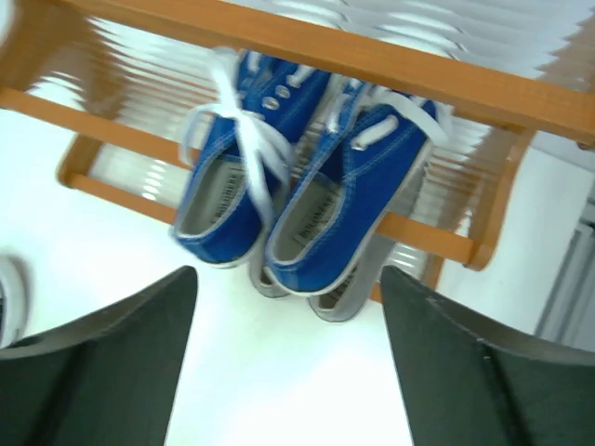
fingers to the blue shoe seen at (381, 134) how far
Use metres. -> approx. 0.144 meters
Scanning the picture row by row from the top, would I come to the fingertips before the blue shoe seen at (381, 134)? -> no
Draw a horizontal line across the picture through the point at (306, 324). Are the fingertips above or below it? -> above
